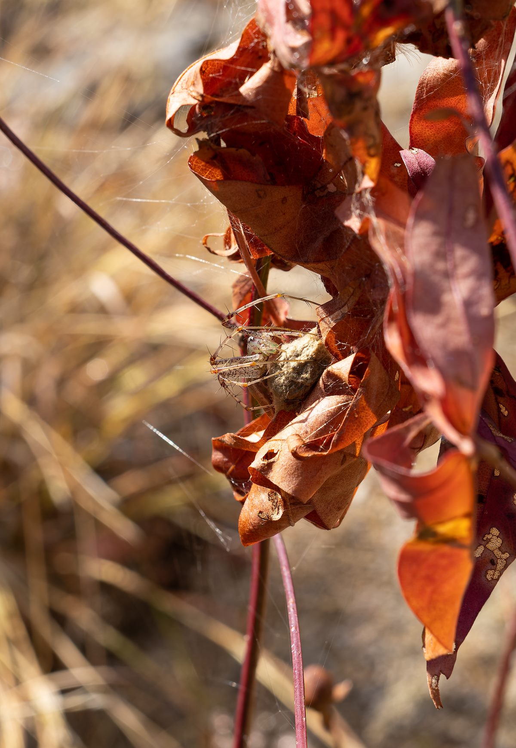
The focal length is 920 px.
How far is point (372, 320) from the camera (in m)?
0.312
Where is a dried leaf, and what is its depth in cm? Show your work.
Position in the image: (446, 301)
Edge pixels: (446, 160), (455, 442)
Apparent size = √((455 − 446)² + (442 − 160)²) = 282 px
True size ≈ 7.3 cm
Depth = focal length × true size ÷ apparent size = 920 × 7.3 ÷ 282 = 23.8 cm
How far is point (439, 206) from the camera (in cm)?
24.3
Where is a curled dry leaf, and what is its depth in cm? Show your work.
Position in the image: (434, 529)
Edge pixels: (411, 419), (449, 650)
Apparent size = √((449 − 411)² + (650 − 419)²) = 234 px
True size ≈ 6.3 cm
Depth = focal length × true size ÷ apparent size = 920 × 6.3 ÷ 234 = 24.8 cm
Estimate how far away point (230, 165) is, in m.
0.314
